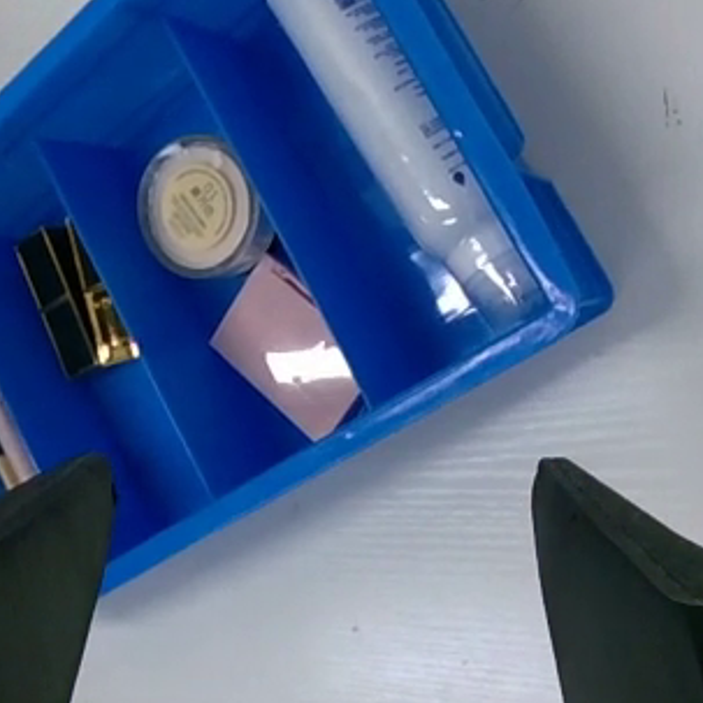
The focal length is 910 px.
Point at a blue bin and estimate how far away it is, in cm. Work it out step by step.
Location: (177, 52)
Opposite edges: (37, 59), (290, 486)
Size in the image = √((290 − 37)² + (486 − 59)²) = 496 px
True size ≈ 19.5 cm
Depth = focal length × true size / size in the image = 910 × 19.5 / 496 = 35.8 cm
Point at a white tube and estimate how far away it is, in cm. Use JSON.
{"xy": [321, 3], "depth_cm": 34.0}
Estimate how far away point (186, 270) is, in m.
0.396
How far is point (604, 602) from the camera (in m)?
0.109
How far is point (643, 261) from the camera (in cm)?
34.5
